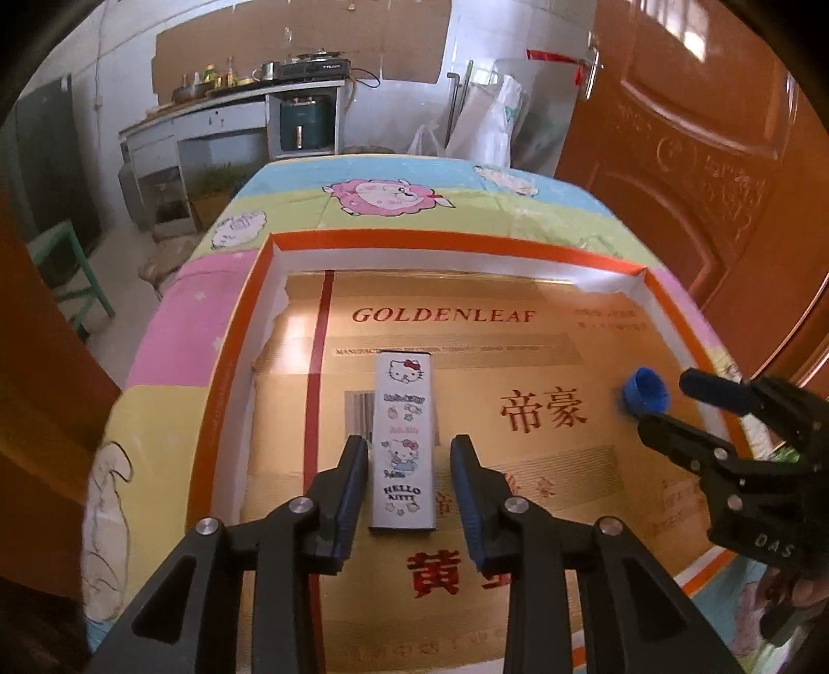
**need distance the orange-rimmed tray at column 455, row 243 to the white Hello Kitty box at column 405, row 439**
Just about 133 mm.

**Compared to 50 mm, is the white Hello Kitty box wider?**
no

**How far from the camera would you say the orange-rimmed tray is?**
Around 195 mm.

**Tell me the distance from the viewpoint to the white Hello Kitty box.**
Roughly 121 mm from the viewpoint.

